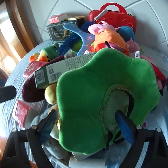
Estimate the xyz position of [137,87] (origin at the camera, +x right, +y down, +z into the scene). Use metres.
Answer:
(0.093, 0.005, 0.116)

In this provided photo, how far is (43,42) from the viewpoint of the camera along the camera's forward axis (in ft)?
2.222

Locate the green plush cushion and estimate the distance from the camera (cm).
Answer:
(100, 82), 11.3 cm

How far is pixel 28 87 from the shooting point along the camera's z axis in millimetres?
151

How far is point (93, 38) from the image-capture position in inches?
12.16

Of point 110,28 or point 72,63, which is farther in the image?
point 110,28

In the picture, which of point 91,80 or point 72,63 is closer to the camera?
point 91,80

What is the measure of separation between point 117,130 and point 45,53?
15.21 inches

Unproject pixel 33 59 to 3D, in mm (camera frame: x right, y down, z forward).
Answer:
(-262, -130, 344)

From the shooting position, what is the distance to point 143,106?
0.401ft

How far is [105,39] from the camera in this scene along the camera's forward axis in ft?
0.698

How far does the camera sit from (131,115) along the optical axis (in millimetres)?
135

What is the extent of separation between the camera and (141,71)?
108 mm

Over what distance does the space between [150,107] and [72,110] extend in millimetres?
158

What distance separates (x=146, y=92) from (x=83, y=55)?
0.137m

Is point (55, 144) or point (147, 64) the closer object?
point (147, 64)

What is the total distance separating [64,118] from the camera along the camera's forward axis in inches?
3.51

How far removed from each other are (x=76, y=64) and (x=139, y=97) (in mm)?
131
